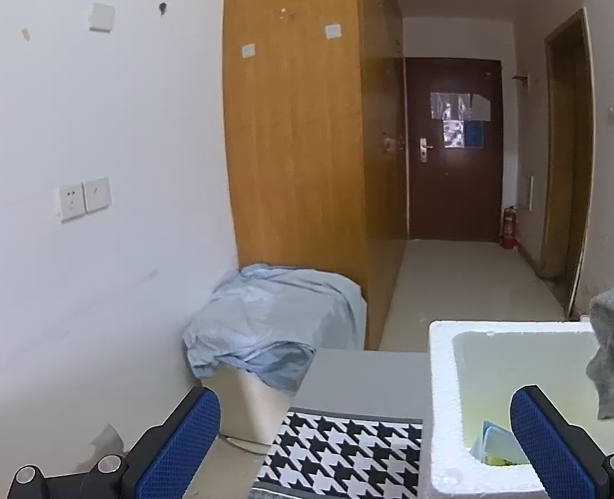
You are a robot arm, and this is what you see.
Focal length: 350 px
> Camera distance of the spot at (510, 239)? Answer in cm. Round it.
321 cm
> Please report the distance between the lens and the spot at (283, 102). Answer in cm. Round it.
132 cm
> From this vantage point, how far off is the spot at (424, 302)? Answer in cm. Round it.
230 cm
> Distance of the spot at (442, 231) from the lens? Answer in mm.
3665 mm
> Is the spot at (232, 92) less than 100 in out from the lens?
Yes
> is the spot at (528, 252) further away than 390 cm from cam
No
